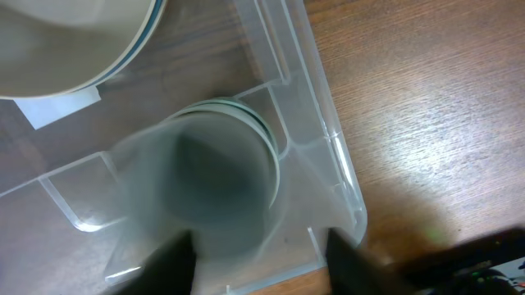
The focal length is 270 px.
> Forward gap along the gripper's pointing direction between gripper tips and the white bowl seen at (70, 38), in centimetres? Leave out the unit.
14.6
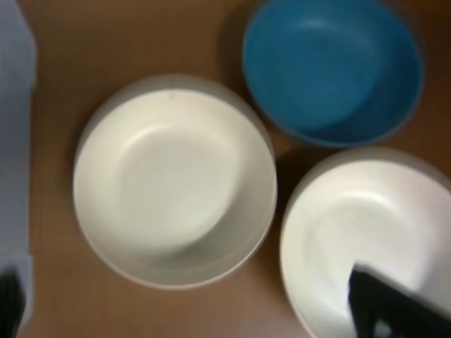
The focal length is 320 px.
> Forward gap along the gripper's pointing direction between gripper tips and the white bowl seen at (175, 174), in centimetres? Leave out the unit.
26.7
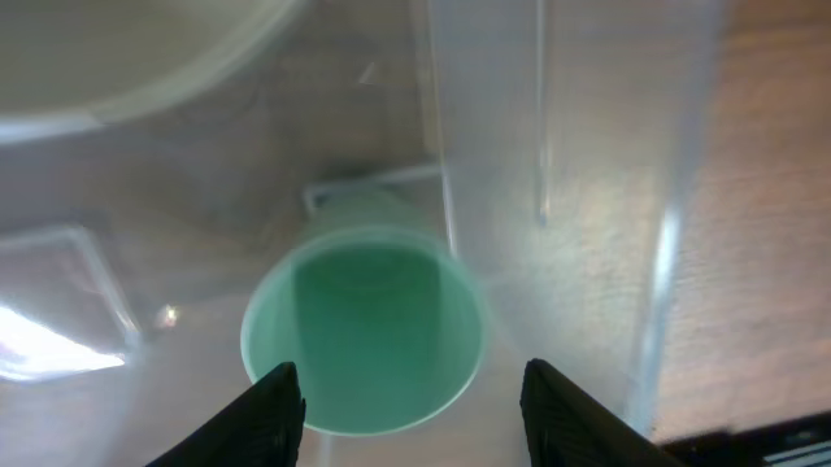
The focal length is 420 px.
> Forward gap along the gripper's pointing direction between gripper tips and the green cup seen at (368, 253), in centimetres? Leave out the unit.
11.6
